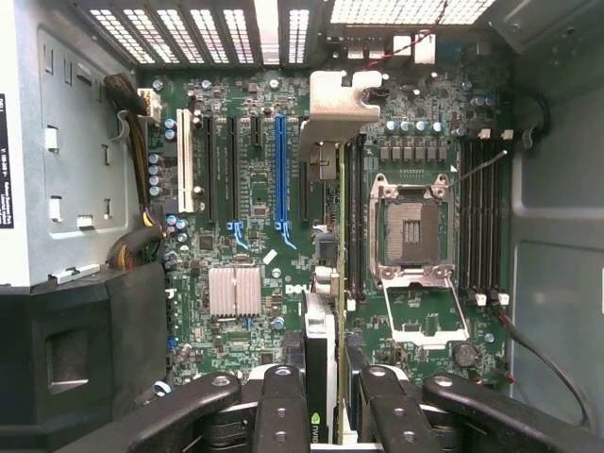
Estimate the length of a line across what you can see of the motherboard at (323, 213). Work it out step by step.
True size ≈ 31.0 cm
Opposite edges: (163, 214), (509, 213)
Apparent size = √((509 − 163)² + (214 − 213)²) = 346 px
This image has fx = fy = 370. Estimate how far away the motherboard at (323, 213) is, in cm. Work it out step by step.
Distance from the camera = focal length × true size ÷ apparent size = 370 × 31.0 ÷ 346 = 33.2 cm
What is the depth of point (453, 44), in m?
0.31
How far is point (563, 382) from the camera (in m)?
0.26
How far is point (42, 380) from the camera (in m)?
0.19
